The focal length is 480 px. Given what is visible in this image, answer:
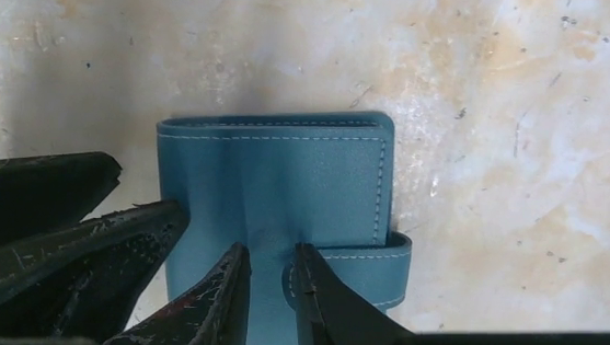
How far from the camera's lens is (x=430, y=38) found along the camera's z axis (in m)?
0.16

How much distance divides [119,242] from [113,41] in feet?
0.23

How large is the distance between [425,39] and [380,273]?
0.08 meters

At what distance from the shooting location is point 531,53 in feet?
0.52

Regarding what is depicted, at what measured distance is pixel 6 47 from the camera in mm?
151

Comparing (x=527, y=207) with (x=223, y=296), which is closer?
(x=223, y=296)

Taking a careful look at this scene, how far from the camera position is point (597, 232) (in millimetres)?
176

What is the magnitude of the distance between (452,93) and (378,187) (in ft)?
0.13

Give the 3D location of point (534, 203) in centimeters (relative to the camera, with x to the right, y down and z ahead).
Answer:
(8.2, 1.1, 17.2)

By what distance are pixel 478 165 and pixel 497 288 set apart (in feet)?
0.16

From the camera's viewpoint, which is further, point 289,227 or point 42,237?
point 289,227

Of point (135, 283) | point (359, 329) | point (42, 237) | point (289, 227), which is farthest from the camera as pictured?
point (289, 227)

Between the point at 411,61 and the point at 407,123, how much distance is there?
0.02m

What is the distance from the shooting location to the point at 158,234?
13.5 centimetres

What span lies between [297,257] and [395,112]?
6.0 centimetres

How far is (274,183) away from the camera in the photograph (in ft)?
0.49

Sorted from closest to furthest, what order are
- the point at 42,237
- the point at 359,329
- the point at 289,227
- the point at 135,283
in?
the point at 359,329
the point at 42,237
the point at 135,283
the point at 289,227

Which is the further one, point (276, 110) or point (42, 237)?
point (276, 110)

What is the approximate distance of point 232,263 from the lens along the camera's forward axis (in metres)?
0.12

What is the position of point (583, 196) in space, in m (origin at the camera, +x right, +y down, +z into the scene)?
(0.099, 0.009, 0.172)

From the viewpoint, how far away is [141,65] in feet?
0.51

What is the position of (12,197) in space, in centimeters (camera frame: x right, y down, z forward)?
(-8.3, 0.7, 12.9)

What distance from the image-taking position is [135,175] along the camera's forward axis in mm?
163
